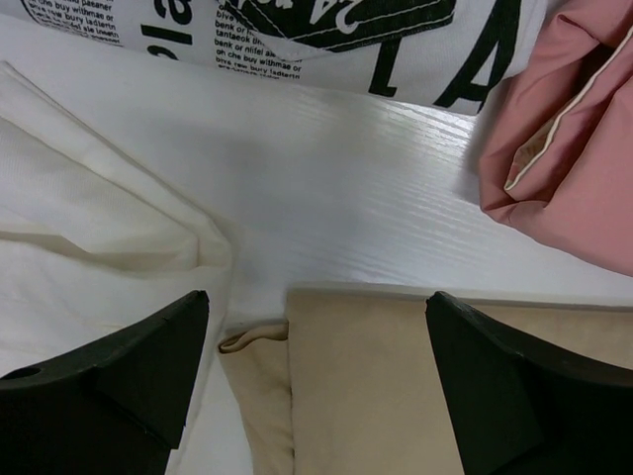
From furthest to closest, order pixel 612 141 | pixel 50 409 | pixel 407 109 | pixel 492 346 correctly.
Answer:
pixel 407 109 > pixel 612 141 > pixel 492 346 > pixel 50 409

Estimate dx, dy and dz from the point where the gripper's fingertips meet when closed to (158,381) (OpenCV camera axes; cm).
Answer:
(-4.1, 1.5, -4.6)

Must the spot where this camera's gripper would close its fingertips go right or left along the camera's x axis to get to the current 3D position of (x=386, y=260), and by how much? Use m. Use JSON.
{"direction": "right", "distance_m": 0.039}

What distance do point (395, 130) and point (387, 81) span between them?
0.117ft

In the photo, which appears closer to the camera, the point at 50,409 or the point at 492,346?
the point at 50,409

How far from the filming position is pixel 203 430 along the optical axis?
0.920 ft

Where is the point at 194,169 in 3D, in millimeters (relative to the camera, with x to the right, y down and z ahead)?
(-70, -39, 211)

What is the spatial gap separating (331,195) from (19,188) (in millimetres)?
157

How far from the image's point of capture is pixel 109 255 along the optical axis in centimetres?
20.9

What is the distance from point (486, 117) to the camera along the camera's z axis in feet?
0.63

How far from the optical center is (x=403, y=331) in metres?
0.22

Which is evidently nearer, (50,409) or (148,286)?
(50,409)

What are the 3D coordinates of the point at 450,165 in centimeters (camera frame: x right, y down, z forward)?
(6.6, -4.0, 20.2)

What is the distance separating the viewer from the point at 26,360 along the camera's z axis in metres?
0.23

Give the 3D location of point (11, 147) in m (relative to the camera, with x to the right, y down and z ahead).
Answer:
(-0.155, -0.047, 0.191)

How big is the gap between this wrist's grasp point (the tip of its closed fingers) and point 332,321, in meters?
0.08

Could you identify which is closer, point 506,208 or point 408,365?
point 506,208

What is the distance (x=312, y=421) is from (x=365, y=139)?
17.5 cm

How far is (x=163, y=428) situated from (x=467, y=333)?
0.09m

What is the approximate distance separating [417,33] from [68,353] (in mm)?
158

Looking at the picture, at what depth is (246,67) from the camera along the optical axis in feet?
0.56

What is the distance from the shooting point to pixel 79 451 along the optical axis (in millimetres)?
70

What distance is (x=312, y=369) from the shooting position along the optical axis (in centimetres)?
23.3

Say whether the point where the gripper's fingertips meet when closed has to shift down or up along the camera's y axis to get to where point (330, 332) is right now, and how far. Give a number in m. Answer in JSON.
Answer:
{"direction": "down", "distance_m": 0.031}

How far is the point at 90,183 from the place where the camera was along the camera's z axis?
0.666ft

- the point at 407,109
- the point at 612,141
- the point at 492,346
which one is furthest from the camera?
the point at 407,109

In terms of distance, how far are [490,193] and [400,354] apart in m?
0.10
